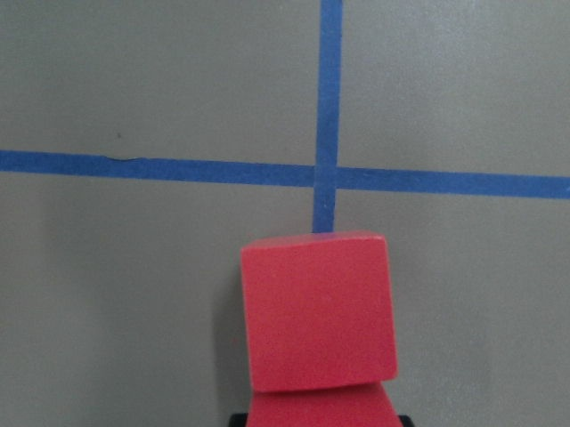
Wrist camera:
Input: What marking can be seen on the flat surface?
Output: Two blue lines cross each other on the surface.
Input: Distance of the spot at <119, 36> relative to the red block at <315, 312> (metres)? Just the number.
Output: 0.155
Input: Find the depth of the spot at <430, 313>. In metres, please. Just the number.
Output: 0.187
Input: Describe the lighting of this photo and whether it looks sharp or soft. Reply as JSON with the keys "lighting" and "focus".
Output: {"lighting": "dim", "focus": "slightly soft"}
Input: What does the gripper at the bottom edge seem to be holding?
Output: It seems to be holding a red object that is partly cut off by the bottom edge of the photo.
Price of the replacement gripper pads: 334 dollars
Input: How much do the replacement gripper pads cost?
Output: 334 dollars
Input: quick check: the red block at <315, 312> or the spot at <65, 109> closer to cam?
Output: red block at <315, 312>
Input: In this picture, how far from the camera is the spot at <242, 122> (metres)? Just the number.
Output: 0.190
